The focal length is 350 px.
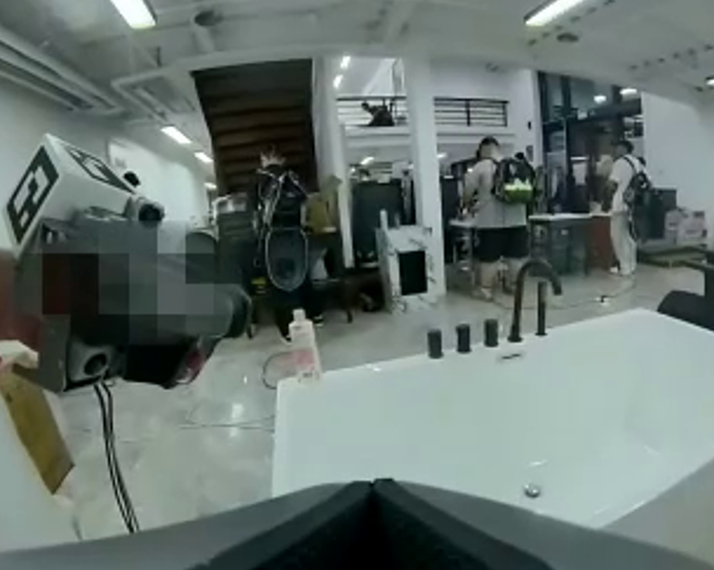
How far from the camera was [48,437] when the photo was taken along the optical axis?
4.307 ft

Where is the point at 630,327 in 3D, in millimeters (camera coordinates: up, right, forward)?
(-148, 1039, 1137)

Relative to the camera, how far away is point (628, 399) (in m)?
1.099

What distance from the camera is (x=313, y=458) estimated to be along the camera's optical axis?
820 mm

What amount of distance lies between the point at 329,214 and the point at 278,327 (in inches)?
51.35

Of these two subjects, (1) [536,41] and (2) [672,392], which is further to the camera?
(1) [536,41]

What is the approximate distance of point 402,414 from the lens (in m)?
0.980

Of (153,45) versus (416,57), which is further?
(416,57)

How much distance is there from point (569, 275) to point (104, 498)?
4873mm

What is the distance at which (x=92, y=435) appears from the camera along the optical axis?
1.696m

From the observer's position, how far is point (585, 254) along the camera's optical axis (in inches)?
167.29

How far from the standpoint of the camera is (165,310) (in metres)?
0.180

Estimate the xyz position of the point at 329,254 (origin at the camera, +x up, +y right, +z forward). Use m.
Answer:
(0.330, -0.290, 3.798)

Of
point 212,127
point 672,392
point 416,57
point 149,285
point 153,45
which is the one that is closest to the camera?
point 149,285

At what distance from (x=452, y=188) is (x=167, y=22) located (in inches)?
132.48

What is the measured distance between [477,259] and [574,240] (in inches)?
69.75

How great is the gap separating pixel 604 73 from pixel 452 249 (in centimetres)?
329.1

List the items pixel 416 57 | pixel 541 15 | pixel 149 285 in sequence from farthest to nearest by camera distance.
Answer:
pixel 416 57
pixel 541 15
pixel 149 285

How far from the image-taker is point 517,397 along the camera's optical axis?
3.413 feet

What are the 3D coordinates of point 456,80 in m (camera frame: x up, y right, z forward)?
(2.947, 1.404, 4.640)

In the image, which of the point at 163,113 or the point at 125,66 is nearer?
the point at 125,66

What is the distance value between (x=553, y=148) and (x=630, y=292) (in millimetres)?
2573

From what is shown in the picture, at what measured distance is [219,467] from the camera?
1.443 meters
